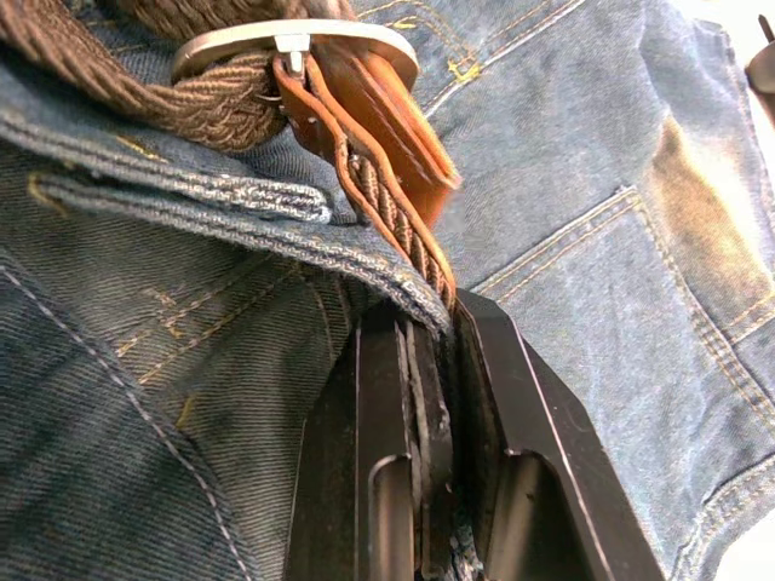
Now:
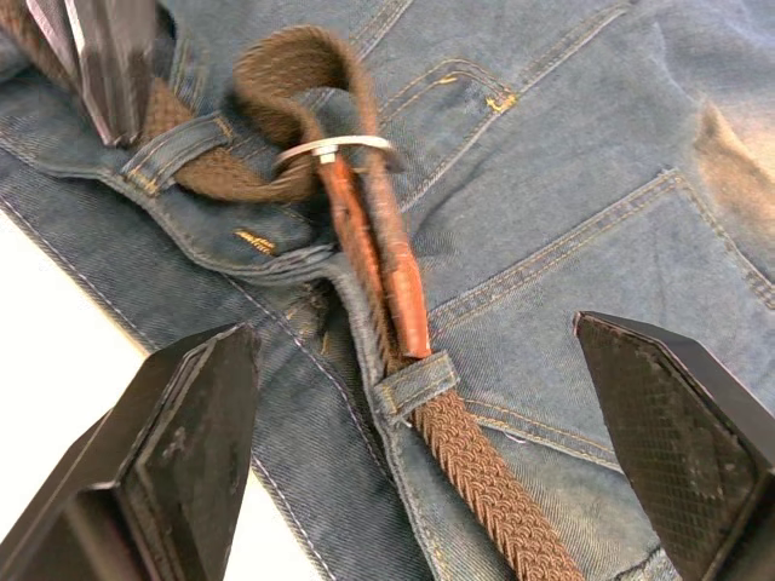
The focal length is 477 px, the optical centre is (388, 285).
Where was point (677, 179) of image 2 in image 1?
[634, 199]
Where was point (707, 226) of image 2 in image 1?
[660, 257]
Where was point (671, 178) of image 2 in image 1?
[629, 197]
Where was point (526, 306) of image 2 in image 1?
hidden
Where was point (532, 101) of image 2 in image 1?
[496, 77]
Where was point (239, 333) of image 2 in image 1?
on the gripper
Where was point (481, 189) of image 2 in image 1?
hidden
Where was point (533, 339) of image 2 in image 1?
hidden
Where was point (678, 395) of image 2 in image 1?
on the gripper
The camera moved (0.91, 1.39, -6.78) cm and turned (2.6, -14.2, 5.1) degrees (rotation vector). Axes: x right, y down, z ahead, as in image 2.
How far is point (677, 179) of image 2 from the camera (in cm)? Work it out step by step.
In image 1: (634, 199)
Lens distortion: small
Corrected for the turn = (634, 199) rotated by (-2.6, 14.2, -5.1) degrees = (796, 177)
Shift in x = 796 - 677 = 119 px
Pixels from centre = 796 - 388 = 408 px
Depth = (focal length * move right - pixels from centre * move ahead) / shift = (477 * 0.91 - 408 * (-6.78)) / 119 = (434.07 - (-2766.24)) / 119 = 3200.31 / 119 = 26.9 cm
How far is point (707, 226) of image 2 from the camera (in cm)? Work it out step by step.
In image 1: (660, 257)
Lens distortion: small
Corrected for the turn = (660, 257) rotated by (-2.6, 14.2, -5.1) degrees = (842, 240)
Shift in x = 842 - 707 = 135 px
Pixels from centre = 842 - 388 = 454 px
Depth = (focal length * move right - pixels from centre * move ahead) / shift = (477 * 0.91 - 454 * (-6.78)) / 135 = (434.07 - (-3078.12)) / 135 = 3512.19 / 135 = 26.0 cm
